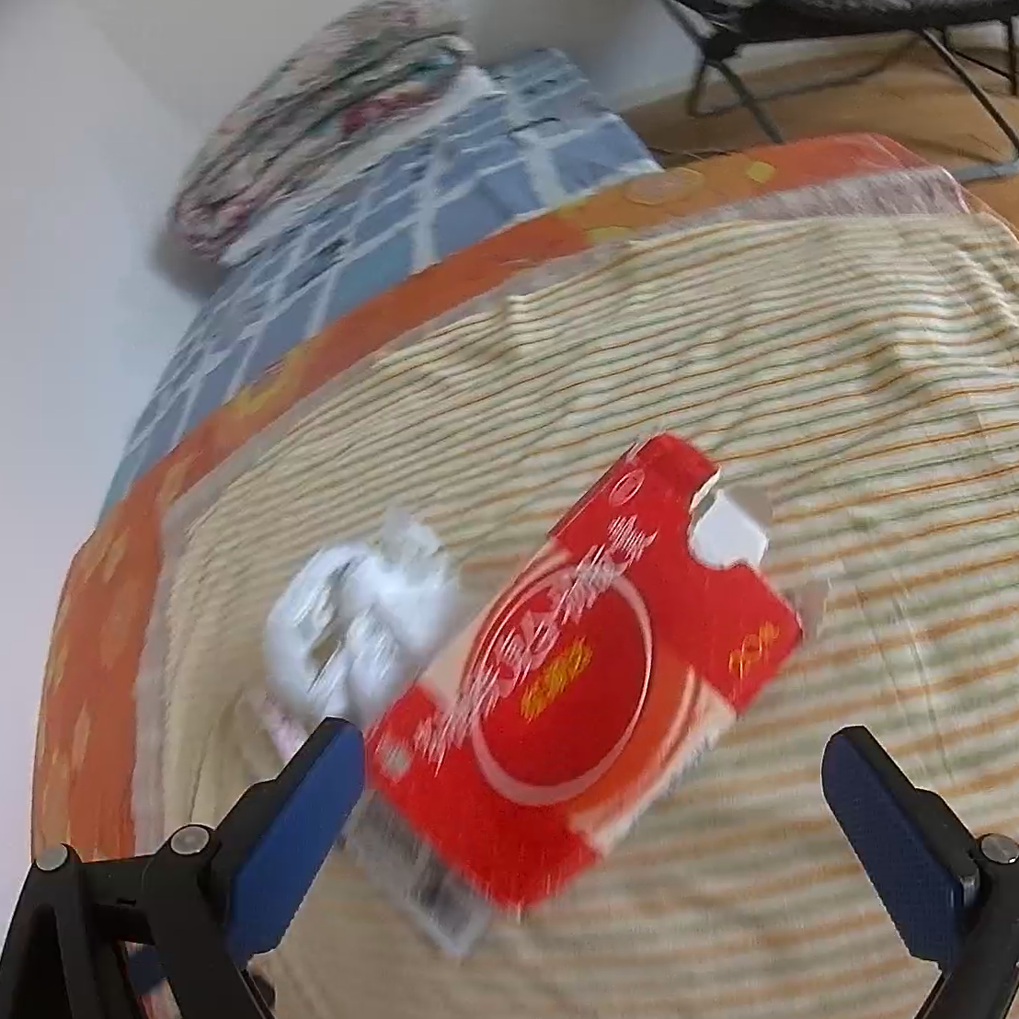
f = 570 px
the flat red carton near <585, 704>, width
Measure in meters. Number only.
0.078
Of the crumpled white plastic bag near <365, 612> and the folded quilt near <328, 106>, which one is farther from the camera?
folded quilt
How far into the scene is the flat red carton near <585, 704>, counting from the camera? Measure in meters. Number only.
0.165
